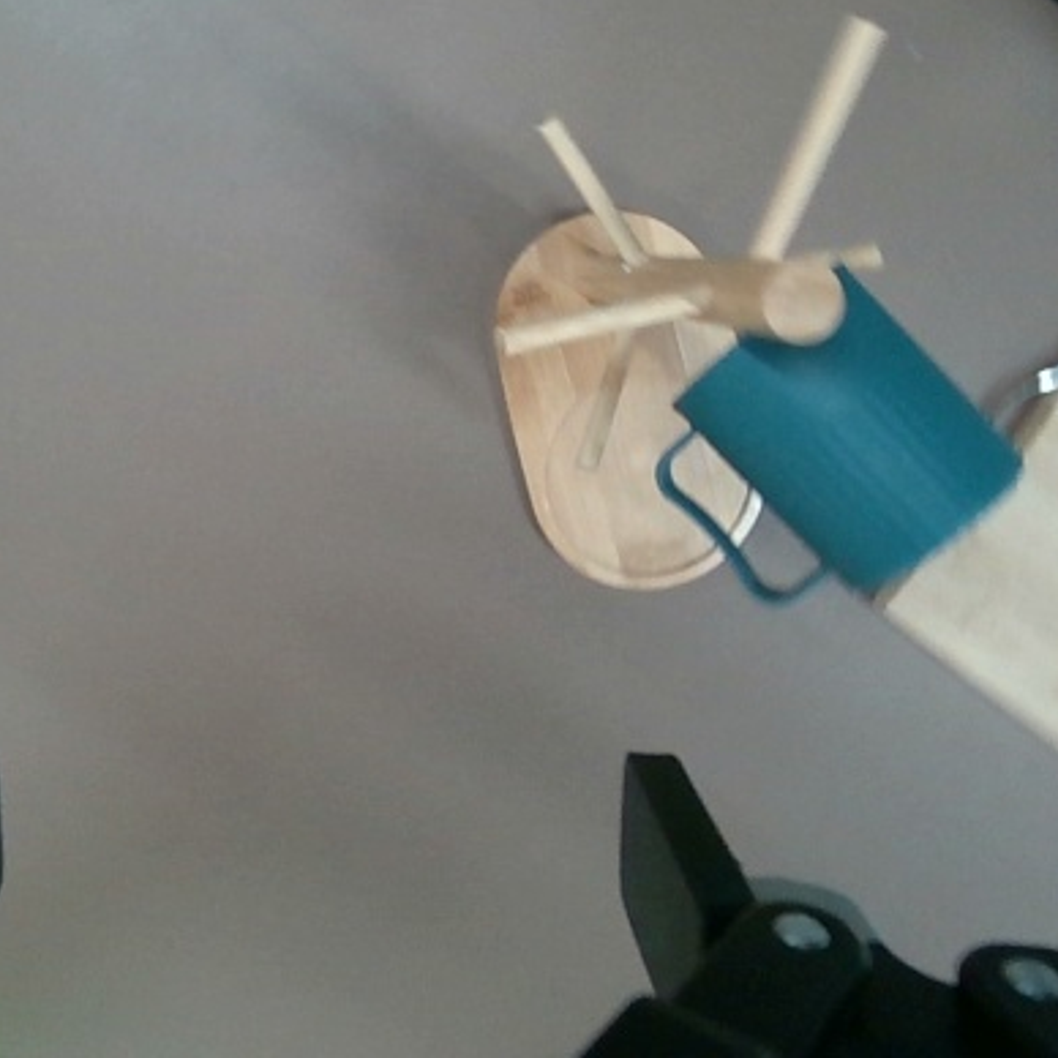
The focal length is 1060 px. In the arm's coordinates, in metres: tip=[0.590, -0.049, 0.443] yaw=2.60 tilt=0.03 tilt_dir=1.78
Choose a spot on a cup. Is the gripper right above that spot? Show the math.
Cup: pixel (852, 434)
Where the gripper would land: (341, 436)
Gap right in the picture ~ 0.173 m
Gap up in the picture ~ 0.031 m
Picture right, in the arm's axes = (cos(yaw), sin(yaw)) = (cos(2.60), sin(2.60)) = (-0.857, 0.516)
Picture up, in the arm's axes = (-sin(yaw), cos(yaw)) = (-0.516, -0.857)
Move = gap right * picture right + gap up * picture up = 0.173 * (-0.857, 0.516) + 0.031 * (-0.516, -0.857) = (-0.164, 0.063) m
Goal = tip + move = (0.590, -0.049) + (-0.164, 0.063) = (0.426, 0.014) m
Length of the move = sqrt((-0.164)**2 + 0.063**2) = 0.176 m
Lined up (within 0.02 m)? 0.176 >= 0.02, so no
